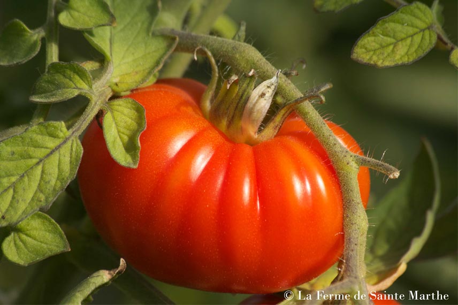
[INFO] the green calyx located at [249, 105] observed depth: 11.8 in.
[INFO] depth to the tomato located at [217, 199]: 11.2 in.
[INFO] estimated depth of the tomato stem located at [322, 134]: 11.4 in.
